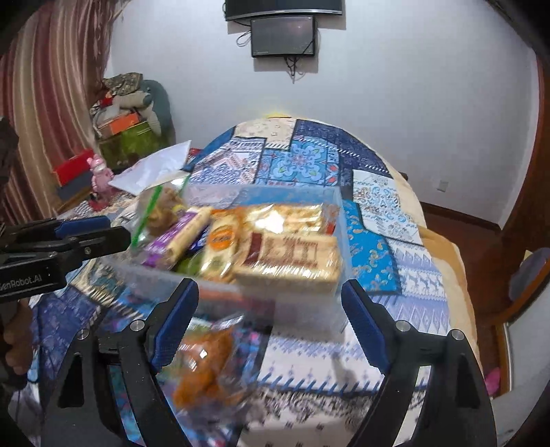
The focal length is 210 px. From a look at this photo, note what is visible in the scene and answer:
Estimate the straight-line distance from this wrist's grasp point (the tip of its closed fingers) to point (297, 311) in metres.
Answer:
0.049

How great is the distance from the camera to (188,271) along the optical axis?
20.3cm

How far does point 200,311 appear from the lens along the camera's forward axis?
7.92 inches

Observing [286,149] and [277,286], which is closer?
[277,286]

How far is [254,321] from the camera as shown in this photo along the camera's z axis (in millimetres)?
195

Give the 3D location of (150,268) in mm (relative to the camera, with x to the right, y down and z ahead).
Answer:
(-130, 43, 205)

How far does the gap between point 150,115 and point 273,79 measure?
95.0 cm

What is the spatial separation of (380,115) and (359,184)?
99.2cm

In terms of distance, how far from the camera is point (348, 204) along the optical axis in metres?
0.363

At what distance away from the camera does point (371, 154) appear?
0.555 meters

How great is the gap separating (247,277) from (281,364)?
0.098m

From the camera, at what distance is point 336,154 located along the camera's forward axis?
0.498 metres

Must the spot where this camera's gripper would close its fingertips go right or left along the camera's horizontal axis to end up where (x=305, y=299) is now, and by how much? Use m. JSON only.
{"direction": "right", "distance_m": 0.025}

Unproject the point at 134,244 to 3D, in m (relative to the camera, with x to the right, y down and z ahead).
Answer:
(-0.155, 0.019, 0.211)

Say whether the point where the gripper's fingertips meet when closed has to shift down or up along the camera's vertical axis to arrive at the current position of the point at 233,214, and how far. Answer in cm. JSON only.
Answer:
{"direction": "up", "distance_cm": 5.2}

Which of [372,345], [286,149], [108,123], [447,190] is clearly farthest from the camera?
[447,190]

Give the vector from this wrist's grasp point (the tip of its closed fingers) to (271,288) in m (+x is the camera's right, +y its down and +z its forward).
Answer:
(0.000, 0.004, 0.011)

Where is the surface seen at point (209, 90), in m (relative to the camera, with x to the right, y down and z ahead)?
(-0.428, -0.996, 1.256)

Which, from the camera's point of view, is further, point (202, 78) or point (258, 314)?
point (202, 78)

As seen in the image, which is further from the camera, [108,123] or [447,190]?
[447,190]

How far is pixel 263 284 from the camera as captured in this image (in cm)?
13.9

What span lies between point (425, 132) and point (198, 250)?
1491 mm

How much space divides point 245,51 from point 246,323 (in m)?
1.498

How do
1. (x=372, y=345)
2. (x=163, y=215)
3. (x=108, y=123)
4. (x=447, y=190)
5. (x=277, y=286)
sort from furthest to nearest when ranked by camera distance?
(x=447, y=190)
(x=108, y=123)
(x=163, y=215)
(x=277, y=286)
(x=372, y=345)

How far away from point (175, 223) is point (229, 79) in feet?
4.549

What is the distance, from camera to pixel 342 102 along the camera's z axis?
1.097 m

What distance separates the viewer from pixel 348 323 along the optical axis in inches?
7.69
